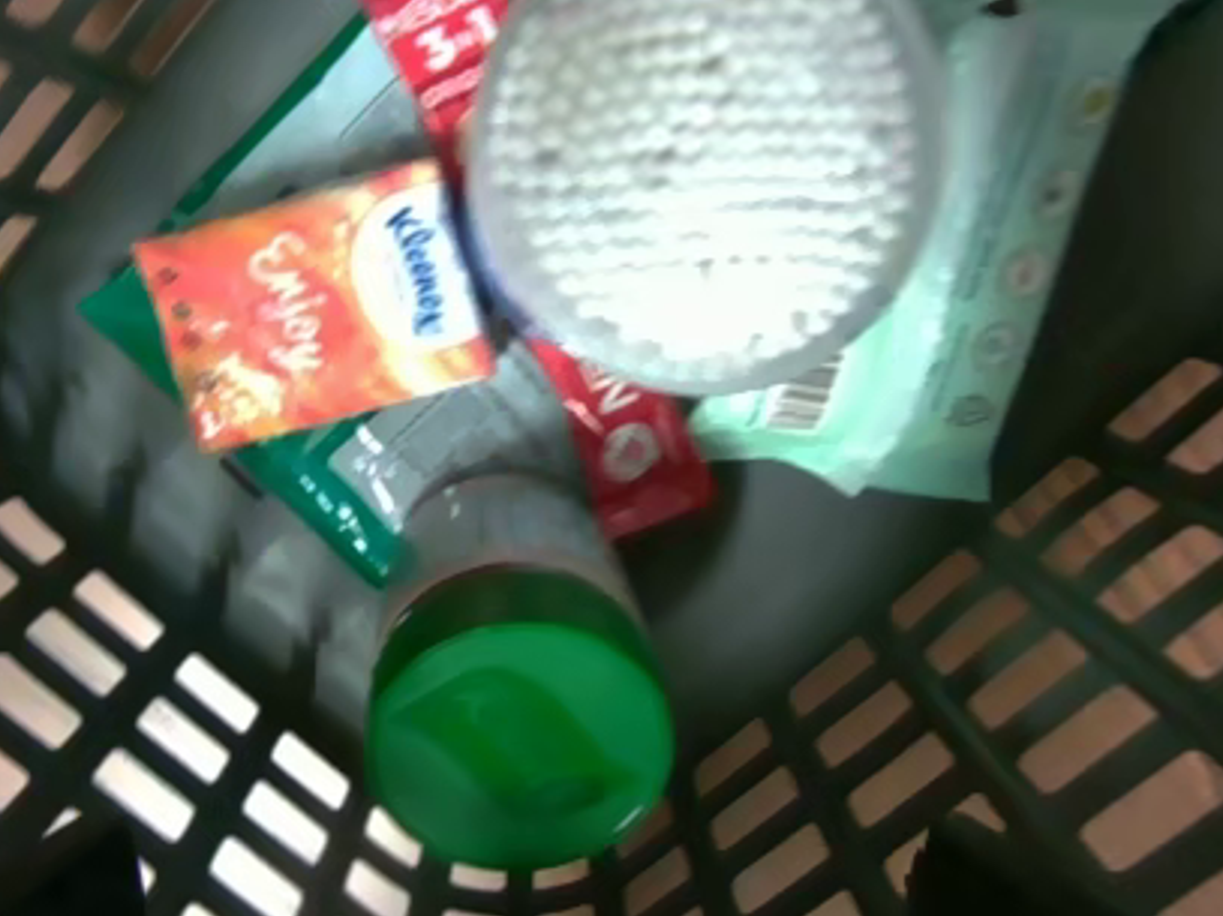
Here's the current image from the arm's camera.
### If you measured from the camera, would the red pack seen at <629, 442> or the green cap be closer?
The green cap

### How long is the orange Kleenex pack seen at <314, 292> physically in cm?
Approx. 7.3 cm

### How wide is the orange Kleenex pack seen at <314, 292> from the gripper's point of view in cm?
Approx. 5.0 cm

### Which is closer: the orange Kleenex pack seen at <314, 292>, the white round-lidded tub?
The white round-lidded tub

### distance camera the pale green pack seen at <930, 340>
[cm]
Approx. 23.9 cm

